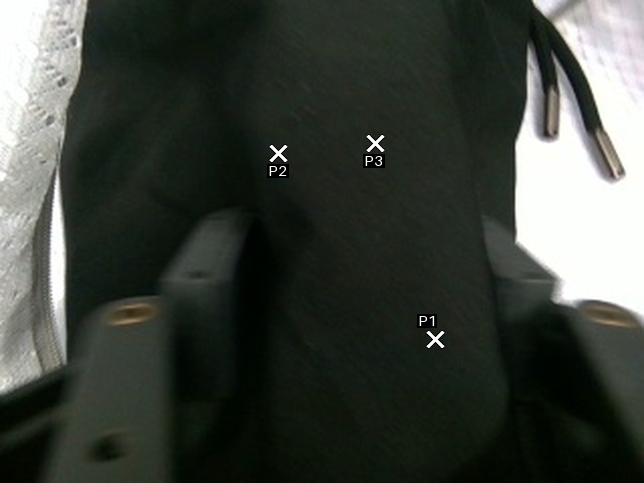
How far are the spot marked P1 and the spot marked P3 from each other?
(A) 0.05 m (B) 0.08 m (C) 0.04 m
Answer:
C
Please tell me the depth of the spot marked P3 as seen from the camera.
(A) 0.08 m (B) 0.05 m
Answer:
A
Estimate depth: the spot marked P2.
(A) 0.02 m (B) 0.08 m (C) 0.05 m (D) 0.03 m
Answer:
B
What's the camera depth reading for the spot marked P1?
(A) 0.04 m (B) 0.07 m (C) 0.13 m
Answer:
B
